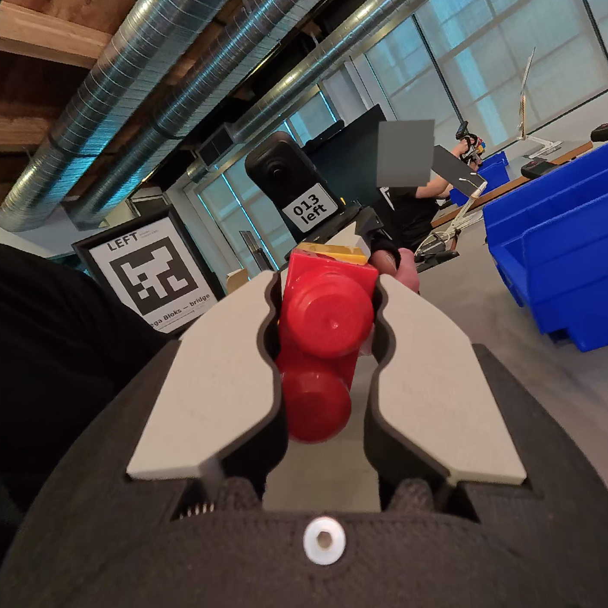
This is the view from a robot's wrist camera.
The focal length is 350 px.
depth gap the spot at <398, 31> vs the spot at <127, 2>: 1.30 m.
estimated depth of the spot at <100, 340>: 0.40 m.
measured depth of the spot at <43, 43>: 2.71 m.
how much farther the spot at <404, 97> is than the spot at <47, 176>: 0.76 m.
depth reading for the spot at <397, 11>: 4.14 m.
